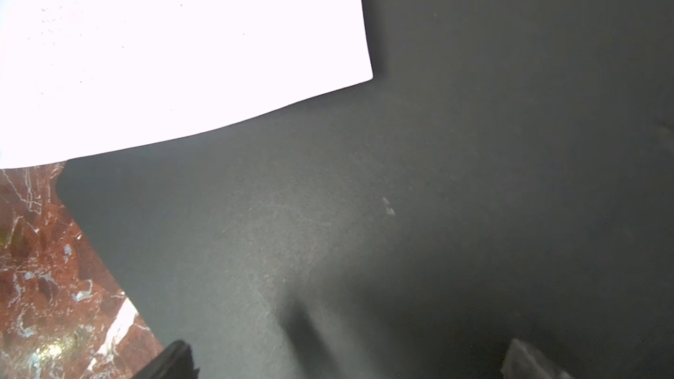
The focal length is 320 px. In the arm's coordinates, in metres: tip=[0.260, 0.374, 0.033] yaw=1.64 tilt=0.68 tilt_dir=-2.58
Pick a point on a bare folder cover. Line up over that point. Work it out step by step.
Bare folder cover: pixel (491, 87)
Spot straight below the gripper: (359, 336)
Error right in the image ≈ 0.046 m
Error up in the image ≈ 0.078 m
Image right, in the arm's axes = (cos(yaw), sin(yaw)) = (cos(1.64), sin(1.64)) = (-0.069, 0.998)
Image up, in the arm's axes = (-sin(yaw), cos(yaw)) = (-0.998, -0.069)
Move = error right × image right + error up × image up = 0.046 × (-0.069, 0.998) + 0.078 × (-0.998, -0.069) = (-0.081, 0.041) m
New position = tip + move = (0.260, 0.374) + (-0.081, 0.041) = (0.179, 0.415) m
Length of the move = √((-0.081)² + 0.041²) = 0.091 m
Lined up already (within 0.02 m)? 0.091 ≥ 0.02, so no
